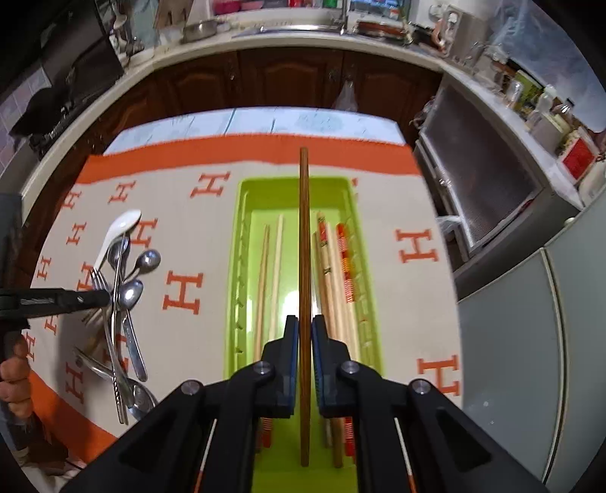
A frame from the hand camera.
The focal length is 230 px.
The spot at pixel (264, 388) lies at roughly 72 mm from the camera.
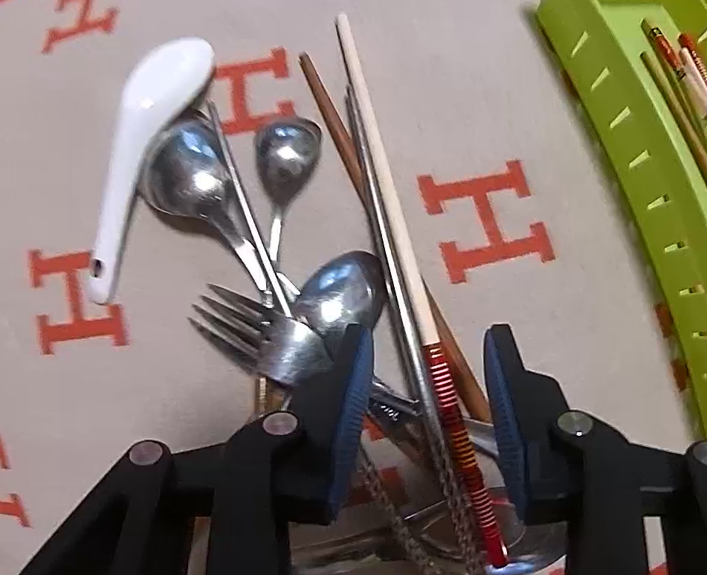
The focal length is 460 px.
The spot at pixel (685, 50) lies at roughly 186 mm from the camera.
